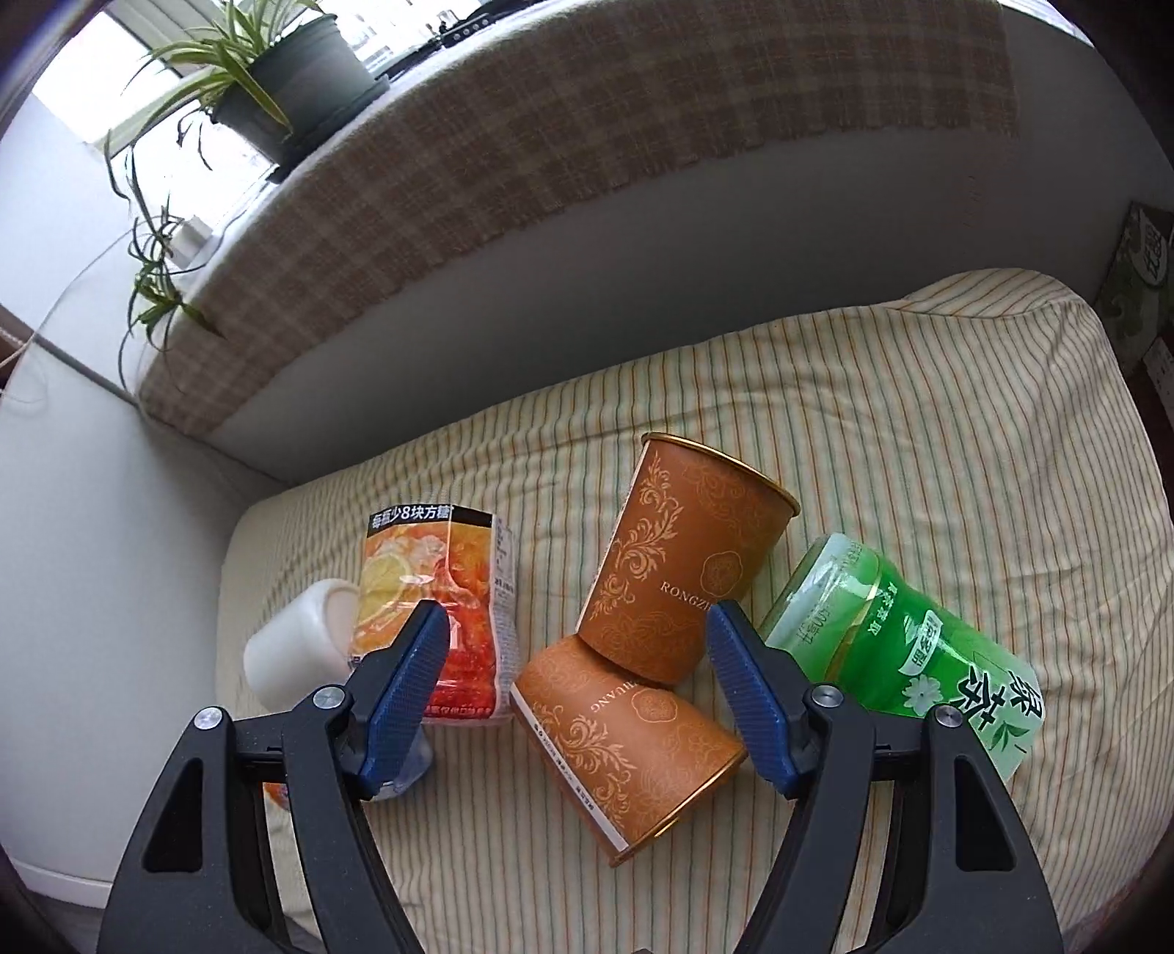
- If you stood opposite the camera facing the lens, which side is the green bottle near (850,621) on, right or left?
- Left
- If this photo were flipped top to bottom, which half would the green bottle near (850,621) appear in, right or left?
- Right
